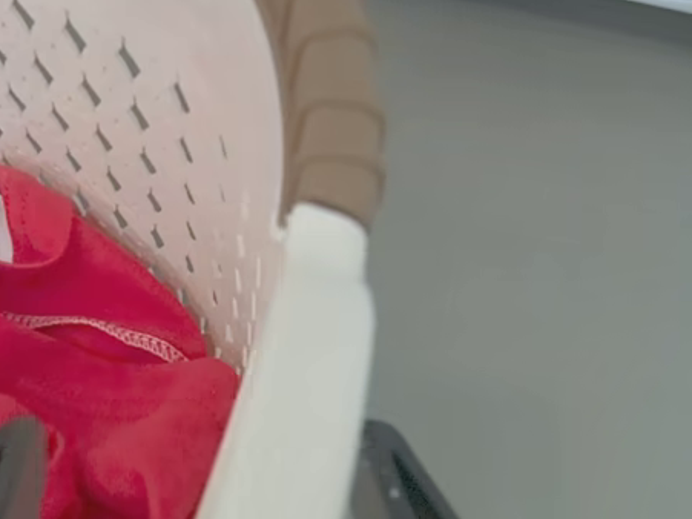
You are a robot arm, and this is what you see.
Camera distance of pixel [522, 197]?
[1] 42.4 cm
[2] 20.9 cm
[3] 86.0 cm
2
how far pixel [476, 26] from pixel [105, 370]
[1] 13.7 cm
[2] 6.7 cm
1
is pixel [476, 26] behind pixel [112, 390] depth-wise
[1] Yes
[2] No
1
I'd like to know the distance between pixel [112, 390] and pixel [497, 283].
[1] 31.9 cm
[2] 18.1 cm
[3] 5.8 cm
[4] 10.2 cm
4
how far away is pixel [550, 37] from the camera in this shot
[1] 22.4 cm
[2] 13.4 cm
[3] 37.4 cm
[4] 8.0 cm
1
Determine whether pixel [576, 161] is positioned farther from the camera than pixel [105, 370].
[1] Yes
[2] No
1
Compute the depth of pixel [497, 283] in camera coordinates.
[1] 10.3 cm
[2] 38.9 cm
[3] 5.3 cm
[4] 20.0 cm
4
